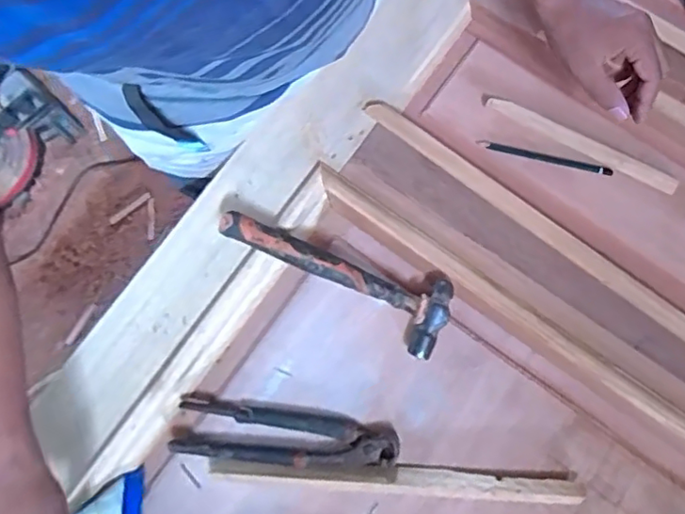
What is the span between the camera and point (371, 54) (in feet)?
2.087

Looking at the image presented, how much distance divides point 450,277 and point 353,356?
0.131 m

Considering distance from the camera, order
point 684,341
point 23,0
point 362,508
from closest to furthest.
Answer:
1. point 23,0
2. point 684,341
3. point 362,508

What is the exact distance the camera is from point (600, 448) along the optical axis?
22.24 inches

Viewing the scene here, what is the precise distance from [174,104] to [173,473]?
362 mm

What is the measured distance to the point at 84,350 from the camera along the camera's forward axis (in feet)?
2.210

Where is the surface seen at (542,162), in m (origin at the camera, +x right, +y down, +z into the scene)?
(0.228, -0.107, 0.615)

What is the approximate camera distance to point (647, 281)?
1.827 feet

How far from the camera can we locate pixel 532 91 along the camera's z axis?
0.621 meters

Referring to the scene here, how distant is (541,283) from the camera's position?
1.915ft

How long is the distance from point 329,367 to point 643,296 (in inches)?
13.13

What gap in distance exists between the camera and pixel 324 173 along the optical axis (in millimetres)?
632

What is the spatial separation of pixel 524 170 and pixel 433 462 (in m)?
0.316

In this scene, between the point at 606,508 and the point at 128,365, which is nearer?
the point at 606,508

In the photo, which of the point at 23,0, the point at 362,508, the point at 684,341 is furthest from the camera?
the point at 362,508

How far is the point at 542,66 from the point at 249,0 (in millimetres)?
395

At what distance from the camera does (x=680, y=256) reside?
55.9 centimetres

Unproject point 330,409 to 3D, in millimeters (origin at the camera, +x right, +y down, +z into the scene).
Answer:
(-4, 149, 624)

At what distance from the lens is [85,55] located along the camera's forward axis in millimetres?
329

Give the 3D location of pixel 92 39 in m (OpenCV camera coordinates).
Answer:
(-0.126, -0.115, 0.316)

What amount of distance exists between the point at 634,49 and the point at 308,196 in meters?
0.359

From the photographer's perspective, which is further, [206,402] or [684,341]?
[206,402]
